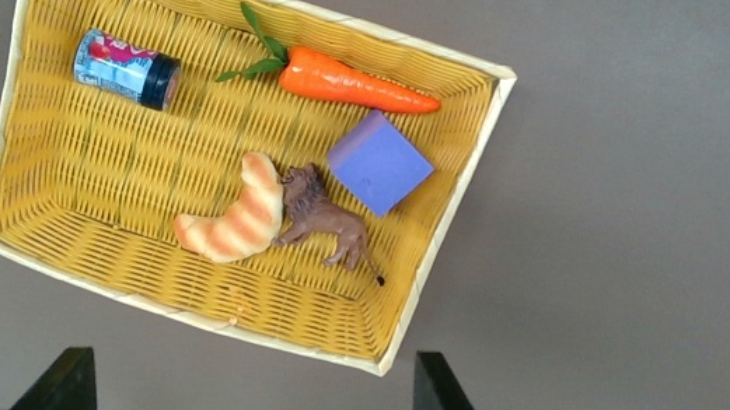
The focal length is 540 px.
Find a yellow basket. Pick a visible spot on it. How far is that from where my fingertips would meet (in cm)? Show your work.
Where the fingertips would meet: at (260, 363), depth ≈ 16.4 cm
Yellow basket: at (91, 174), depth ≈ 51.8 cm
Ahead = object depth − fingertip depth = 51.8 − 16.4 = 35.4 cm
Right of the fingertips ≈ -18.5 cm
Down from the fingertips ≈ -5.2 cm
Straight-line distance = √(ahead² + right² + down²) = √(35.4² + (-18.5)² + (-5.2)²) = 40.3 cm
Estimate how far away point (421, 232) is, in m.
0.470
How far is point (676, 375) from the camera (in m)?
0.543
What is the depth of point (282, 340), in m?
0.483
